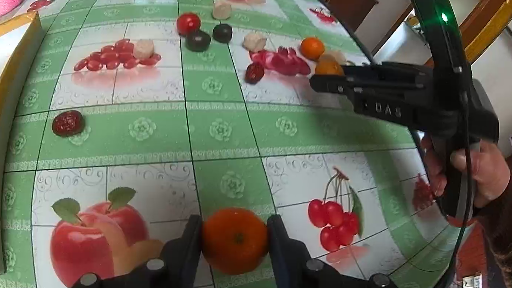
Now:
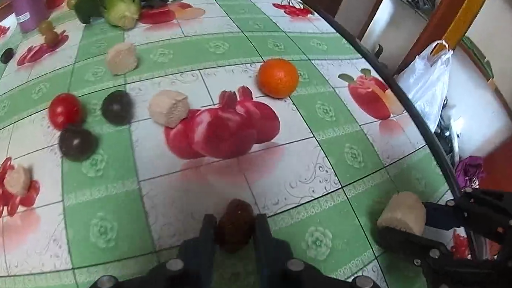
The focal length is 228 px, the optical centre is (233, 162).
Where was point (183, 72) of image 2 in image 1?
[257, 30]
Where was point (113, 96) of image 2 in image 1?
[223, 26]
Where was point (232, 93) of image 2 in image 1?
[285, 48]
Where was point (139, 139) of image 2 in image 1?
[234, 52]
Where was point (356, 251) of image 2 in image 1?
[351, 141]
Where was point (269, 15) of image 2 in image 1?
[307, 15]
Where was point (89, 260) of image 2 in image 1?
[199, 98]
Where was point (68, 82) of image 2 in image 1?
[176, 11]
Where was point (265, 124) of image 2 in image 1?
[302, 67]
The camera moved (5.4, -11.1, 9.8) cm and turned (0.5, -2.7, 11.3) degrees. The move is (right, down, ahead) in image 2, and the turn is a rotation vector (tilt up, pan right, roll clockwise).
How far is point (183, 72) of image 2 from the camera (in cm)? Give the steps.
Match in image 1: (257, 30)
Lens distortion: too large to triangulate
Depth by eye ≈ 19.0 cm
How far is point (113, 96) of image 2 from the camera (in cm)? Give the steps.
Match in image 1: (223, 26)
Lens distortion: too large to triangulate
Depth by eye ≈ 14.2 cm
